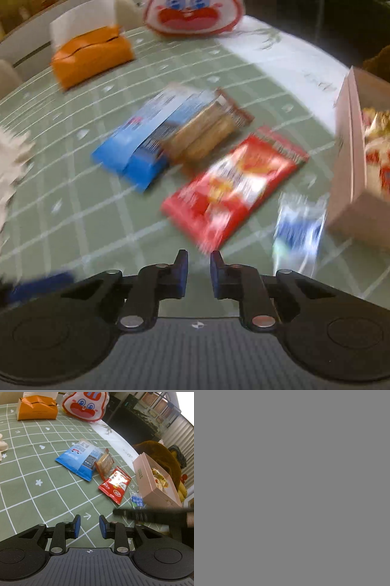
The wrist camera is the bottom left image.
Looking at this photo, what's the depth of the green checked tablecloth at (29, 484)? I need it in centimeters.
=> About 17.8 centimeters
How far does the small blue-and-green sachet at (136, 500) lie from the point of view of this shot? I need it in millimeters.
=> About 304 millimeters
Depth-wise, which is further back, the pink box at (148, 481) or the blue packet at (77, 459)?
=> The pink box
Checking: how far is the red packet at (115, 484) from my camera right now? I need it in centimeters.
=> About 28.2 centimeters
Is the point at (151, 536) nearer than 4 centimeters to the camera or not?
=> No
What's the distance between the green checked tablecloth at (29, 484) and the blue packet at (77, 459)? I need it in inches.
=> About 5.0 inches
